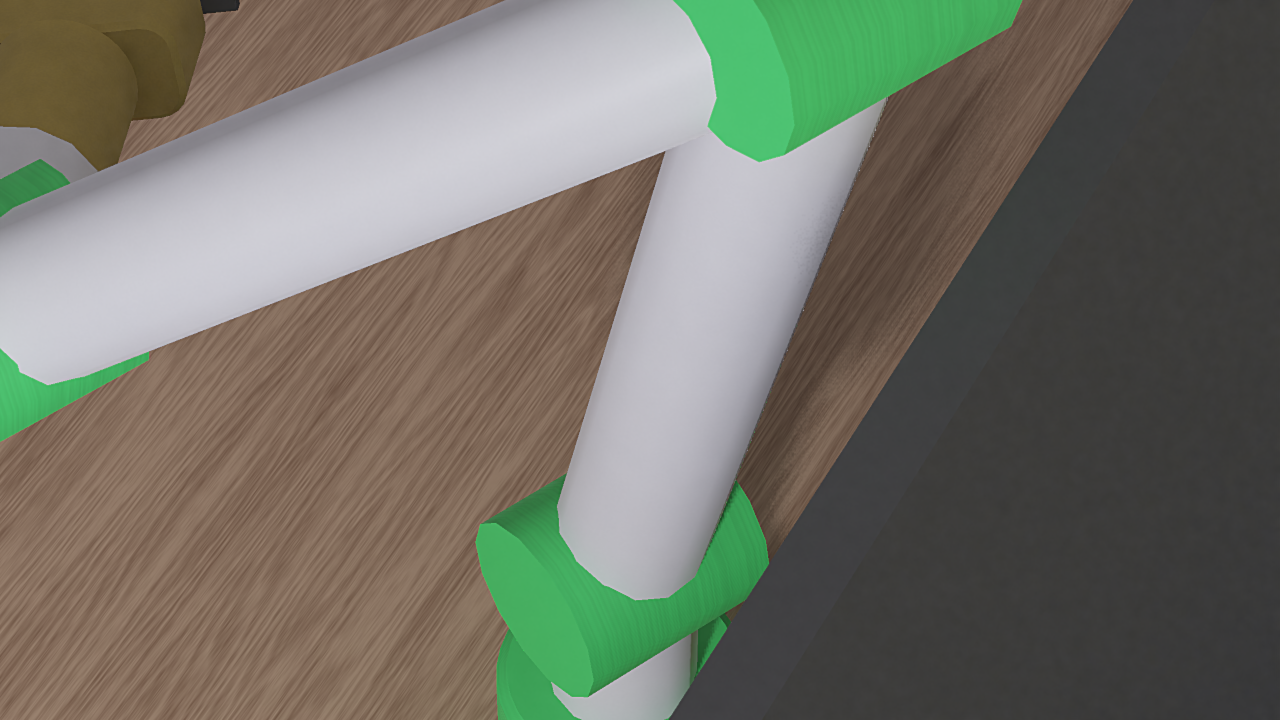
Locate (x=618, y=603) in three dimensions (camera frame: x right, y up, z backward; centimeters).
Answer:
(-0.7, -8.3, -133.2)

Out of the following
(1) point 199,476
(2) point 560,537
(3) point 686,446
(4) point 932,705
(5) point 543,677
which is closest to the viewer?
(4) point 932,705

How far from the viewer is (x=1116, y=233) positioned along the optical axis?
3.636ft

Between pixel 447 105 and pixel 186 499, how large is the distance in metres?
0.488

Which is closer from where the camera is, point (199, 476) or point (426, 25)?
point (199, 476)

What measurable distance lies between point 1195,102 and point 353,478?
487mm

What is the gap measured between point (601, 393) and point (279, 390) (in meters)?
0.332

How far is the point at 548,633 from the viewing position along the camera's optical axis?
1355 mm

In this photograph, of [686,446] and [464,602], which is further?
[464,602]

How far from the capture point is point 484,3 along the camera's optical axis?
167.2 cm

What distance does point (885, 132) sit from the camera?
1.629m

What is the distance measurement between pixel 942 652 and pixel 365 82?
0.762ft

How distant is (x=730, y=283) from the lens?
112.8 cm

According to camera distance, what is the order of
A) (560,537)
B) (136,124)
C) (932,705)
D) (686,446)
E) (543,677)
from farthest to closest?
(136,124), (543,677), (560,537), (686,446), (932,705)

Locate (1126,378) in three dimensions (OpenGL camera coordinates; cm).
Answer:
(15.0, -0.6, -121.0)

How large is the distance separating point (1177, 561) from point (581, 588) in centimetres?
24.8

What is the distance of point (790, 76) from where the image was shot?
0.987m

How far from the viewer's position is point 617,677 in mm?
1356

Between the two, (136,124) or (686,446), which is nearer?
(686,446)

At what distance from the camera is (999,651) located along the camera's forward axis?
1200 mm

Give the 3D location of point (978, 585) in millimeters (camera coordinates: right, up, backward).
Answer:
(98, -65, -1131)

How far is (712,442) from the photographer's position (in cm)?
122.6

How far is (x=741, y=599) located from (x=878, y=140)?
31.4 cm
